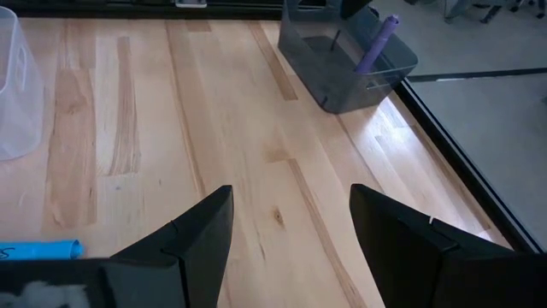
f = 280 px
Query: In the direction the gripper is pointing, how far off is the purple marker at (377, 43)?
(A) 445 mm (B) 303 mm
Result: B
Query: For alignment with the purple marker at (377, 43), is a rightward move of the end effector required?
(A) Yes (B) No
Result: A
